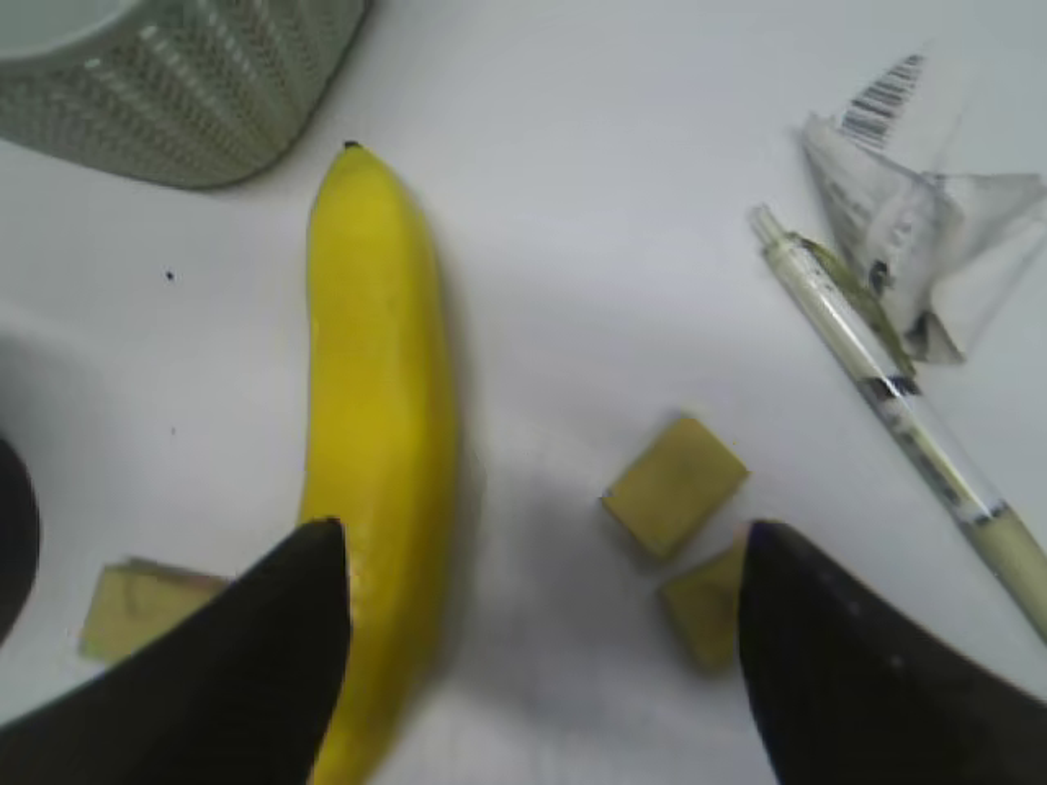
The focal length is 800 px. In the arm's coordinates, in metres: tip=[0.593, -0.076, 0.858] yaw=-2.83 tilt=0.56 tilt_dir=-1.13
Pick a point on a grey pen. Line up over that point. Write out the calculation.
Grey pen: pixel (993, 530)
Spot straight below the gripper: (561, 549)
Error right in the image ≈ 0.105 m
Error up in the image ≈ 0.006 m
Image right, in the arm's axes = (cos(yaw), sin(yaw)) = (cos(-2.83), sin(-2.83)) = (-0.952, -0.307)
Image up, in the arm's axes = (-sin(yaw), cos(yaw)) = (0.307, -0.952)
Move = error right · image right + error up · image up = 0.105 · (-0.952, -0.307) + 0.006 · (0.307, -0.952) = (-0.098, -0.038) m
Target = tip + move = (0.593, -0.076) + (-0.098, -0.038) = (0.495, -0.114) m
Length of the move = √((-0.098)² + (-0.038)²) = 0.105 m
Lined up before moving (within 0.02 m)? 0.105 ≥ 0.02, so no
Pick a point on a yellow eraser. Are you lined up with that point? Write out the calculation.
Yellow eraser: pixel (684, 475)
Spot straight below the gripper: (561, 549)
Error right in the image ≈ 0.030 m
Error up in the image ≈ 0.019 m
Image right, in the arm's axes = (cos(yaw), sin(yaw)) = (cos(-2.83), sin(-2.83)) = (-0.952, -0.307)
Image up, in the arm's axes = (-sin(yaw), cos(yaw)) = (0.307, -0.952)
Move = error right · image right + error up · image up = 0.030 · (-0.952, -0.307) + 0.019 · (0.307, -0.952) = (-0.023, -0.027) m
Target = tip + move = (0.593, -0.076) + (-0.023, -0.027) = (0.570, -0.103) m
Length of the move = √((-0.023)² + (-0.027)²) = 0.035 m
Lined up (within 0.02 m)? 0.035 ≥ 0.02, so no
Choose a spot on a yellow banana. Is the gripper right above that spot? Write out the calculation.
Yellow banana: pixel (383, 429)
Spot straight below the gripper: (561, 549)
Error right in the image ≈ -0.039 m
Error up in the image ≈ 0.027 m
Image right, in the arm's axes = (cos(yaw), sin(yaw)) = (cos(-2.83), sin(-2.83)) = (-0.952, -0.307)
Image up, in the arm's axes = (-sin(yaw), cos(yaw)) = (0.307, -0.952)
Move = error right · image right + error up · image up = -0.039 · (-0.952, -0.307) + 0.027 · (0.307, -0.952) = (0.045, -0.014) m
Target = tip + move = (0.593, -0.076) + (0.045, -0.014) = (0.638, -0.090) m
Length of the move = √(0.045² + (-0.014)²) = 0.047 m
Lined up (within 0.02 m)? 0.047 ≥ 0.02, so no
